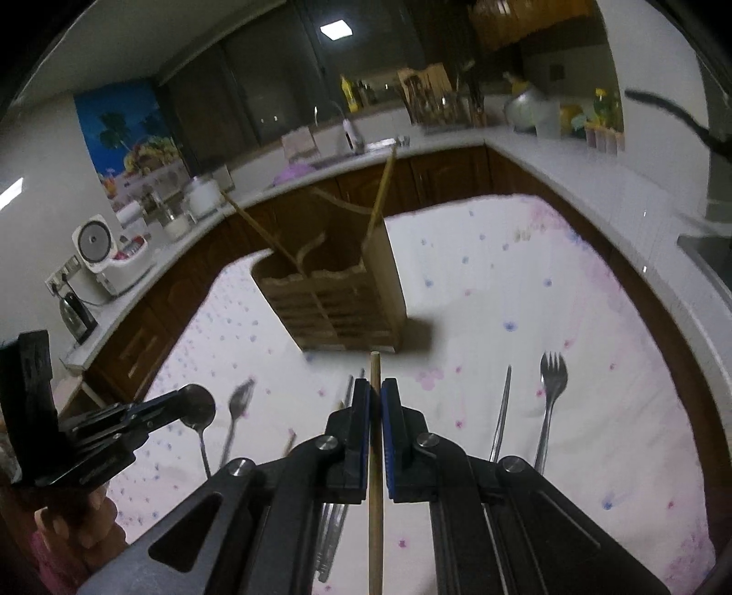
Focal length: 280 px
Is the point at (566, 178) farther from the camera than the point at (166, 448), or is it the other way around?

the point at (566, 178)

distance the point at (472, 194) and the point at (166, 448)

138.1 centimeters

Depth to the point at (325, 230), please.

30.8 centimeters

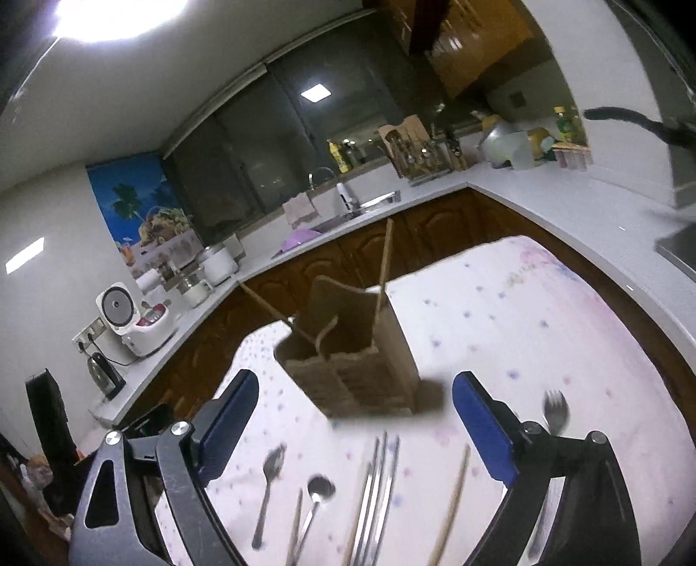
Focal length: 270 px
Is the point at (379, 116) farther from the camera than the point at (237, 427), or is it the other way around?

the point at (379, 116)

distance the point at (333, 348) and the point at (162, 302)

175.3 centimeters

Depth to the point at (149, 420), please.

15.2 centimeters

